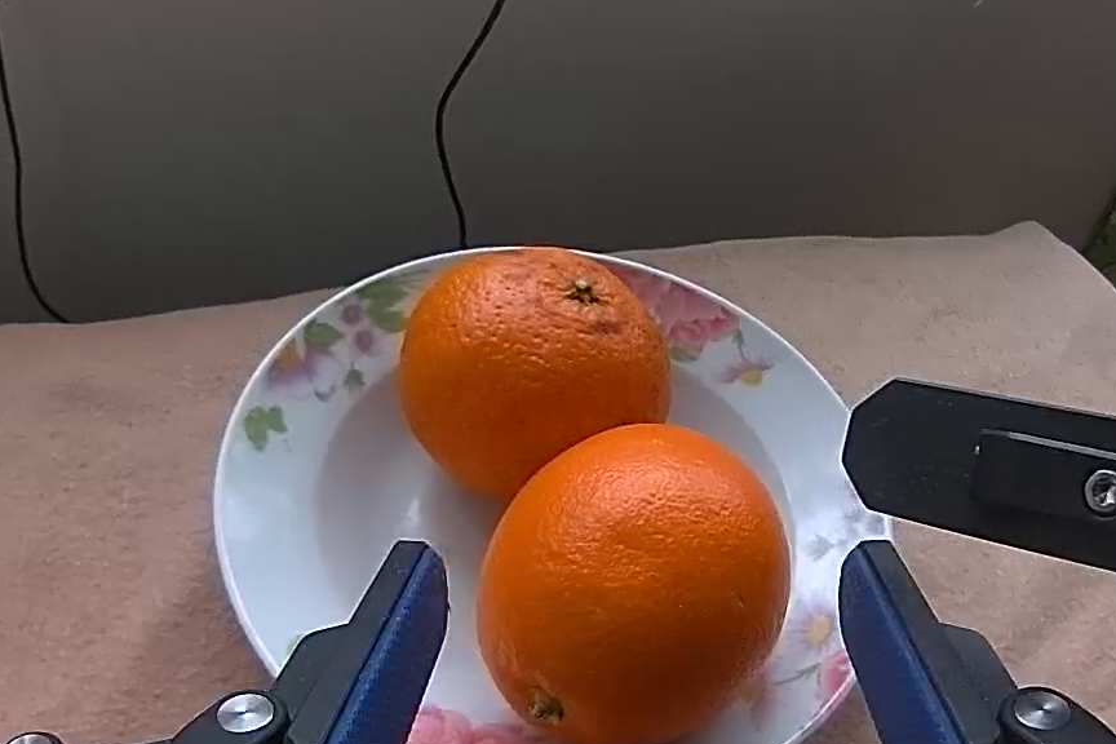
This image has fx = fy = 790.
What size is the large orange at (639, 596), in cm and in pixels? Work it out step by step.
Actual span ≈ 6.0 cm
Edges: (527, 484), (736, 693)
Span in pixels = √((736 - 527)² + (693 - 484)²) = 296 px
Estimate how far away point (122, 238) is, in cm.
34.6
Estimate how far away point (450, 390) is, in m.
0.190
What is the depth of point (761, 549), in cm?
15.3
